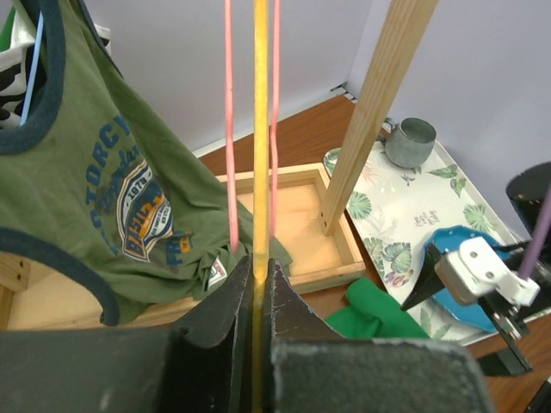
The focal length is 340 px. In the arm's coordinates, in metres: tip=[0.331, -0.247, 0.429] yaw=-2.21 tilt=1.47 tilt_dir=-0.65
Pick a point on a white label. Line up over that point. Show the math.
White label: at (219, 274)
Going straight down, the gripper lands at: (262, 264)
Gap right in the image ≈ -0.052 m
Gap up in the image ≈ 0.142 m (measured in the arm's xy plane; from this camera angle, the point appears below the landing spot)
Image right, in the arm's axes = (cos(yaw), sin(yaw)) = (cos(-2.21), sin(-2.21)) = (-0.597, -0.803)
Image up, in the arm's axes = (-sin(yaw), cos(yaw)) = (0.803, -0.597)
Move = gap right * image right + gap up * image up = -0.052 * (-0.597, -0.803) + 0.142 * (0.803, -0.597) = (0.145, -0.043) m
Goal = tip + move = (0.331, -0.247) + (0.145, -0.043) = (0.476, -0.290) m
Distance to move = sqrt(0.145^2 + (-0.043)^2) = 0.151 m
Already lined up (within 0.02 m)? 0.151 >= 0.02, so no
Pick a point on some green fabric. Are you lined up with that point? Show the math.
Green fabric: at (374, 314)
Going straight down, the gripper lands at: (262, 264)
Gap right in the image ≈ 0.187 m
Gap up in the image ≈ 0.104 m (measured in the arm's xy plane; from this camera angle, the point appears below the landing spot)
Image right, in the arm's axes = (cos(yaw), sin(yaw)) = (cos(-2.21), sin(-2.21)) = (-0.597, -0.803)
Image up, in the arm's axes = (-sin(yaw), cos(yaw)) = (0.803, -0.597)
Move = gap right * image right + gap up * image up = 0.187 * (-0.597, -0.803) + 0.104 * (0.803, -0.597) = (-0.028, -0.212) m
Goal = tip + move = (0.331, -0.247) + (-0.028, -0.212) = (0.303, -0.459) m
Distance to move = sqrt((-0.028)^2 + (-0.212)^2) = 0.214 m
Lined up (within 0.02 m)? 0.214 >= 0.02, so no
